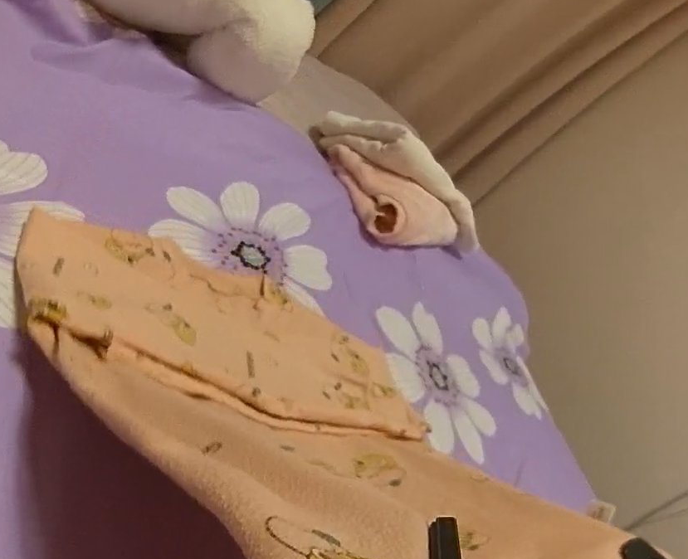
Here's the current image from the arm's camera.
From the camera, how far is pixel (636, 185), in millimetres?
1381 millimetres.
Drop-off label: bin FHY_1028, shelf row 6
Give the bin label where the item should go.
FHY_1028
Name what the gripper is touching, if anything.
Apparently the peach patterned fabric
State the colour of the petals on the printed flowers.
The petals on the printed flowers are white.
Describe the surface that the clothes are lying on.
They are lying on a bed-like surface covered with a floral sheet.
